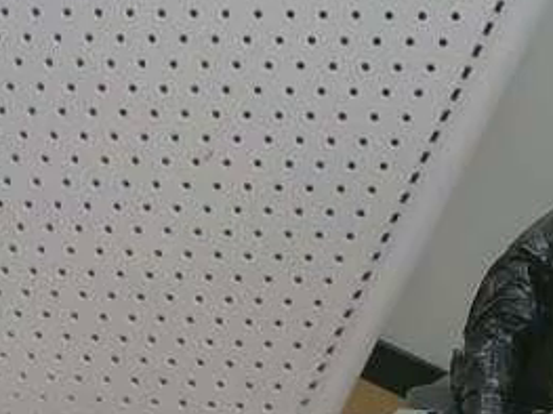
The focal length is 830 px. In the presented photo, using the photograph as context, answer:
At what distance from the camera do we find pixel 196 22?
1.626 ft

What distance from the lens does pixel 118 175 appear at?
53.1cm

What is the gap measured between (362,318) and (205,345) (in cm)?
10.2

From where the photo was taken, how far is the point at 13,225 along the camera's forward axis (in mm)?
558

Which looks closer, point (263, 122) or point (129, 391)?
point (263, 122)

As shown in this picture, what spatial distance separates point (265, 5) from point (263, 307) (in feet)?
0.606

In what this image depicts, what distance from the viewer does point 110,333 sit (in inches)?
22.02

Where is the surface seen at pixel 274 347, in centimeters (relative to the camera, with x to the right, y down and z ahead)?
(0.0, 8.9, 53.3)

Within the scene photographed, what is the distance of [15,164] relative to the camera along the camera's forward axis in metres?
0.547

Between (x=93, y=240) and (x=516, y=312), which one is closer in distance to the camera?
(x=516, y=312)

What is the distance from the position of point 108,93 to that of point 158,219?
3.20 inches

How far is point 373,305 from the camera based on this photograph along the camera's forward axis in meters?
0.525

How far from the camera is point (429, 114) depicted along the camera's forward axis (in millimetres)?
474

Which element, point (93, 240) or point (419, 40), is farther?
point (93, 240)

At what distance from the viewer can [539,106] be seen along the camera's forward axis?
0.960 metres

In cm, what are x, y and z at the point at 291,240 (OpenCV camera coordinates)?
(1.0, 2.1, 51.3)

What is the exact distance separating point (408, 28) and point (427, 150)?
72 mm

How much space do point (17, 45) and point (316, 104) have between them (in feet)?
0.600

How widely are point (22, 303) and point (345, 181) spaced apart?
22.9 cm

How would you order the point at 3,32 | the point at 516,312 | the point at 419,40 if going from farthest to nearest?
the point at 3,32
the point at 419,40
the point at 516,312

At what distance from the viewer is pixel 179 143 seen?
51.6 cm

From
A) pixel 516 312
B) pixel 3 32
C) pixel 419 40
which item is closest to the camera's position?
pixel 516 312

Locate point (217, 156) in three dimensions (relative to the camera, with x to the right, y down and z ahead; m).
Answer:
(-0.033, -0.030, 0.512)
